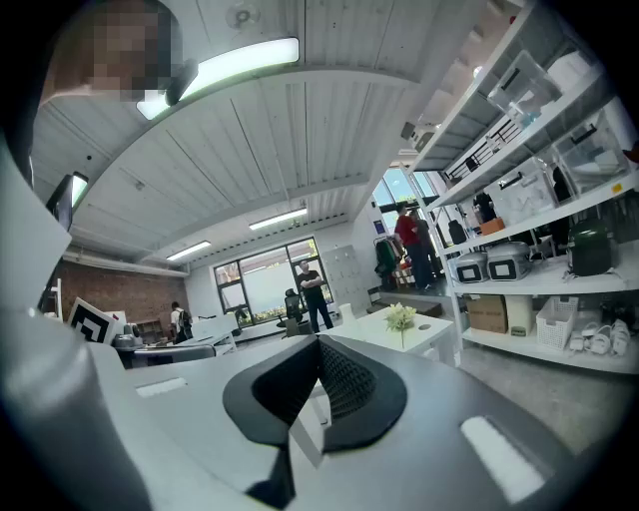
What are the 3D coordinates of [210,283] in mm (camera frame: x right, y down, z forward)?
(-3384, 735, 4056)

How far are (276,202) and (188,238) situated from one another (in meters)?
1.951

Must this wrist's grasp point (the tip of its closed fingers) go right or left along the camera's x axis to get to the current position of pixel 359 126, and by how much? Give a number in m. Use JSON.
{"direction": "right", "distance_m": 0.557}

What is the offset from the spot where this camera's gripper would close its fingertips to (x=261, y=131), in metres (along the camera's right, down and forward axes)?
(-0.653, -1.514, 1.230)

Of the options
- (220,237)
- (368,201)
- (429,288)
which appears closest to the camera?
(429,288)

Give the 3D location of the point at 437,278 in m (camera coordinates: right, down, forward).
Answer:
(2.583, 0.409, 2.794)

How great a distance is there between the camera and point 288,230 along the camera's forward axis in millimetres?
4390

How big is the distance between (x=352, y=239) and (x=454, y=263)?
121.44 inches

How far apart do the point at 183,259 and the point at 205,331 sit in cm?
335.4

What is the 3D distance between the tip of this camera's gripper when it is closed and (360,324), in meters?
0.949

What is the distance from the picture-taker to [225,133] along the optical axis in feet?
3.876

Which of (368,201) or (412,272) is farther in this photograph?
(368,201)

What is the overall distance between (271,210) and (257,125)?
190.2cm

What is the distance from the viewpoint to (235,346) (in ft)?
6.425

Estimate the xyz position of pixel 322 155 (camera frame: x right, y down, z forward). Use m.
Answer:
(0.053, -1.597, 2.022)

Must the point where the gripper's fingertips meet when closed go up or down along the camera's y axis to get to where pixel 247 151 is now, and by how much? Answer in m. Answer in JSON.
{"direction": "up", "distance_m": 1.413}

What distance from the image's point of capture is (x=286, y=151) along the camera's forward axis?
1.747 m

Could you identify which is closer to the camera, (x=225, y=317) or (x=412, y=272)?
(x=225, y=317)

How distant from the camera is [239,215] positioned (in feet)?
8.111

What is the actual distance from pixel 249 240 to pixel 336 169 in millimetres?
3082

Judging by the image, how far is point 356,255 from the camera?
4.370 metres

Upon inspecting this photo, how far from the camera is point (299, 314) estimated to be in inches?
137.06

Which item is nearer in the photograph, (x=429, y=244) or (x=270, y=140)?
(x=270, y=140)

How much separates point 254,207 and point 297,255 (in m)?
2.275

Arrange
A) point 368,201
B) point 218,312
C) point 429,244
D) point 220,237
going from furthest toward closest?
point 368,201
point 218,312
point 220,237
point 429,244

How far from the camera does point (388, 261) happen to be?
3916 millimetres

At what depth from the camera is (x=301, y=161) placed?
2.013 meters
